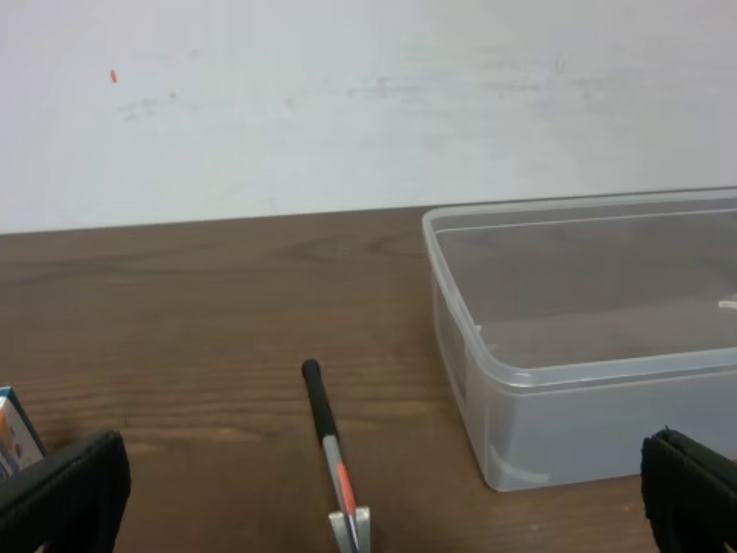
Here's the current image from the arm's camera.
Are the camera and the point at 278,126 separated by more than 290 mm?
(a) Yes (b) No
(a) Yes
Please tell me the depth of the point at 151,340 as seen from the camera.
(a) 414 mm (b) 625 mm
(a) 414 mm
How far is the point at 312,194 from where the picture was taken?
(a) 606 mm (b) 1060 mm
(a) 606 mm
What is the depth value of the point at 85,214?
(a) 309 mm (b) 602 mm
(b) 602 mm
Checking: how far is the point at 46,65 from my camera right now?
(a) 137 mm (b) 267 mm (c) 521 mm (d) 1016 mm
(c) 521 mm
